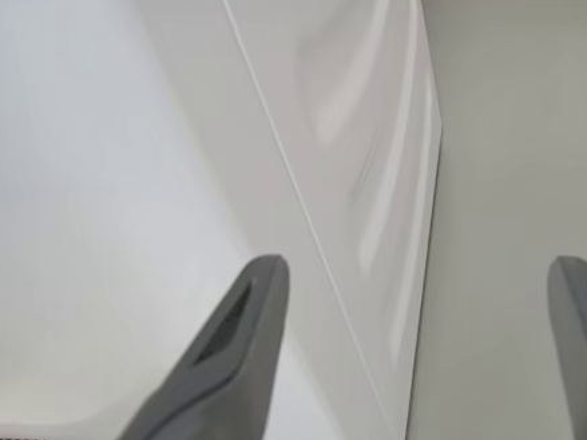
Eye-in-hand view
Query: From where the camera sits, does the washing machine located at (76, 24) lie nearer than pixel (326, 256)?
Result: yes
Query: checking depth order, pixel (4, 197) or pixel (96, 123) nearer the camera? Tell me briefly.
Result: It's pixel (96, 123).
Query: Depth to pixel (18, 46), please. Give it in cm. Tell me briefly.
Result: Roughly 18.4 cm.
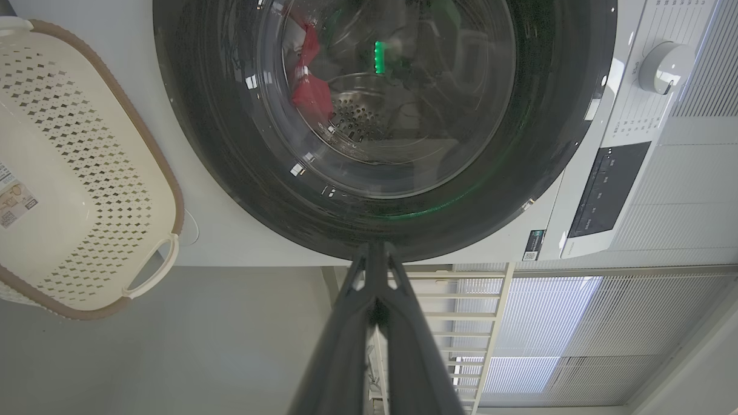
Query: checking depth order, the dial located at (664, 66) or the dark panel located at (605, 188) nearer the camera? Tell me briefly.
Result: It's the dial.
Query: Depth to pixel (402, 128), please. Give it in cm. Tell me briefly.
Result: Roughly 40.8 cm.
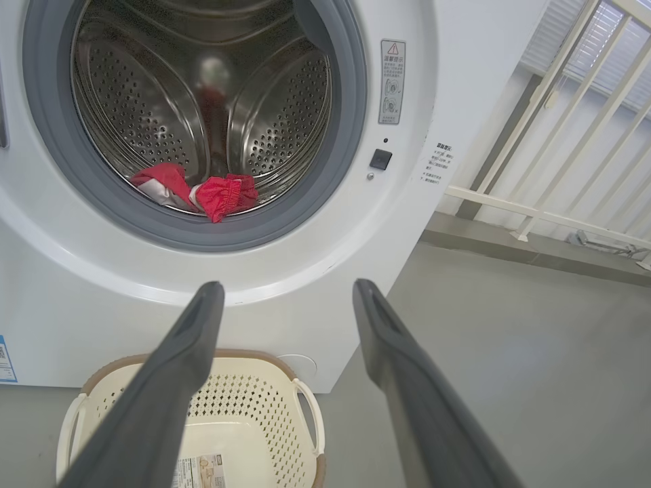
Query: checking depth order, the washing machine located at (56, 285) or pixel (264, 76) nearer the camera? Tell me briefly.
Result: It's the washing machine located at (56, 285).
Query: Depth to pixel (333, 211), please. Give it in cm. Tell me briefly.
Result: Roughly 41.6 cm.
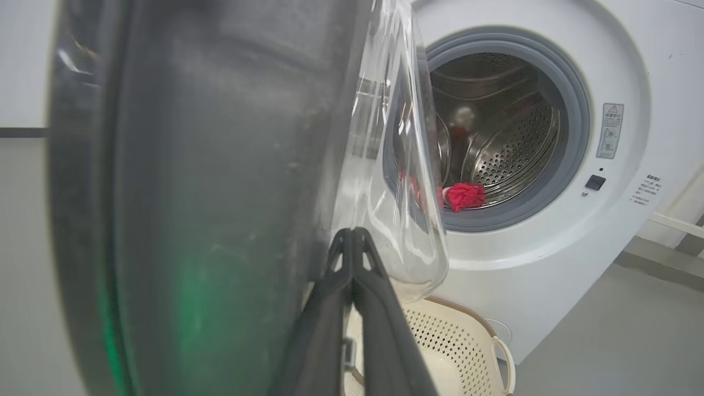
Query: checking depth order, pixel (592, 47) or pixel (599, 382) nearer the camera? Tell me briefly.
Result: It's pixel (592, 47).
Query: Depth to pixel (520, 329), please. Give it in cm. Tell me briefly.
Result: Roughly 54.3 cm.
